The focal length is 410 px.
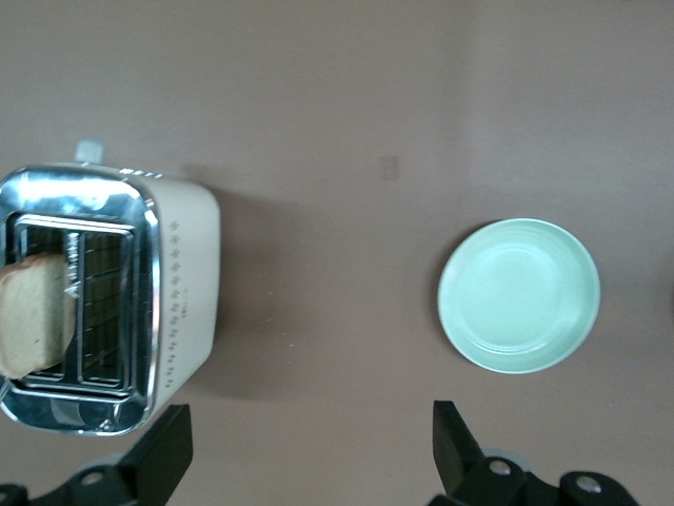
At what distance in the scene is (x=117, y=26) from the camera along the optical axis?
0.502m

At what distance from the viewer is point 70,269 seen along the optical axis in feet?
1.165

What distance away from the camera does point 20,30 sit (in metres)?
0.505

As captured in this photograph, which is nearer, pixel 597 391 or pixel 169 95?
pixel 169 95

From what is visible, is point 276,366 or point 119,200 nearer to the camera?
point 119,200

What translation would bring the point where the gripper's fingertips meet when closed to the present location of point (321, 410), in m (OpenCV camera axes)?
(-0.015, 0.147, 0.394)

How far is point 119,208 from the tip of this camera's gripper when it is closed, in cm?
27.4

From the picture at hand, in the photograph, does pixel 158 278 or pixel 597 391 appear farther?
pixel 597 391

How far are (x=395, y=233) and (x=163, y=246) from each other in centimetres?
28.0

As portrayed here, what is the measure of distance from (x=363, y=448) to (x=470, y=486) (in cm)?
51.1

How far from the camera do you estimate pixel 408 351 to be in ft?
1.785

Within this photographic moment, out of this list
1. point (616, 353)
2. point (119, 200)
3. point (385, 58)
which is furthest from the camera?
point (616, 353)

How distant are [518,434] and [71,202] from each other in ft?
1.946

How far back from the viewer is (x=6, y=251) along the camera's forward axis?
356 millimetres

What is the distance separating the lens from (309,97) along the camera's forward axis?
0.506m

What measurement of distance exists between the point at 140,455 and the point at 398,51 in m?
0.507

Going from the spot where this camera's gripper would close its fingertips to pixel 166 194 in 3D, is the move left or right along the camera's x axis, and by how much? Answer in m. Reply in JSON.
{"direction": "left", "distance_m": 0.153}

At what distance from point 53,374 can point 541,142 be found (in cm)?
58.7

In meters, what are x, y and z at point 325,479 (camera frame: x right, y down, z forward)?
(-0.020, 0.312, 0.571)

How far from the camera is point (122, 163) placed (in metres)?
0.523

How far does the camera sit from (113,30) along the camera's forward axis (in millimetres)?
502

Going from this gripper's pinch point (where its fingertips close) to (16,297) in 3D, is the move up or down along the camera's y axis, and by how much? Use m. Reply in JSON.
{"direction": "up", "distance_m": 0.029}

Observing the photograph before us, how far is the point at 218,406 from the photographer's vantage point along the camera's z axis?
1.845ft

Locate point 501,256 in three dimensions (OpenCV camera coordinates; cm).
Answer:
(20.4, -0.1, 51.5)

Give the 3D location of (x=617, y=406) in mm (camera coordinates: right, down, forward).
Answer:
(374, 200, 545)

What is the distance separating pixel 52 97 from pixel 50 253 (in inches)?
10.56

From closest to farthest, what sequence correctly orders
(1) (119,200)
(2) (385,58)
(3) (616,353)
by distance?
(1) (119,200) → (2) (385,58) → (3) (616,353)
